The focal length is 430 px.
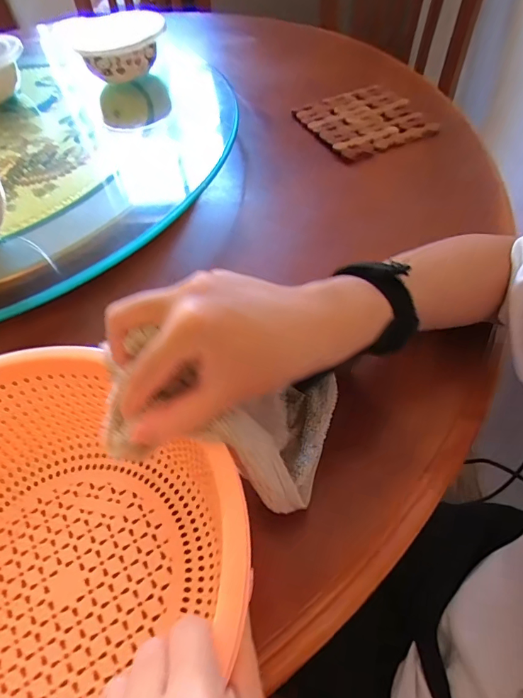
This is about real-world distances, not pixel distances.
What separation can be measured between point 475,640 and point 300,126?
0.589 m

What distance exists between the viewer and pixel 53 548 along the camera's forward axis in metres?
0.282

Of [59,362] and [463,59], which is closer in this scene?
[59,362]

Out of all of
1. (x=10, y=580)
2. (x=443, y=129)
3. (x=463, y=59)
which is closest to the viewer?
(x=10, y=580)

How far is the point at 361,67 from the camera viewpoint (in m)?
0.653

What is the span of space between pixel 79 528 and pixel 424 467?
23.9 centimetres

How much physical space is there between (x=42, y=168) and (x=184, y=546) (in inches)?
17.34

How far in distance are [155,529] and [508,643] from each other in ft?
0.910

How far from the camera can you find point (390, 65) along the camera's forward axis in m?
0.634

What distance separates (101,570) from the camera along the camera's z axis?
27.2 cm

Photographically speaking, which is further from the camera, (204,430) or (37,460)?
(37,460)

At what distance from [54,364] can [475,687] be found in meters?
0.383

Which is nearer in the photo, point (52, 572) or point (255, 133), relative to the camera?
point (52, 572)

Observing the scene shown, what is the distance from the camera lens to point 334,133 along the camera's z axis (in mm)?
551

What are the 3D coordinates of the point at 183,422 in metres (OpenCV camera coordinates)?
(-0.039, 0.037, 0.214)

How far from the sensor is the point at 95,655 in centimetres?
24.6

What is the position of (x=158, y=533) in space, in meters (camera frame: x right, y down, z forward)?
(-0.068, 0.121, 0.282)

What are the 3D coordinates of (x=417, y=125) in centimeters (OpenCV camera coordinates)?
(19.8, -28.4, 54.7)

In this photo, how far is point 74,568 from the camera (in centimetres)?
27.3

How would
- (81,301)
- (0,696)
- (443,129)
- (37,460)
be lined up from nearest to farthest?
(0,696)
(37,460)
(81,301)
(443,129)

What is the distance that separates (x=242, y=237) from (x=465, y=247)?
0.219 metres

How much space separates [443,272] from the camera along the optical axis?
0.977ft

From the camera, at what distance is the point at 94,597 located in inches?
10.35
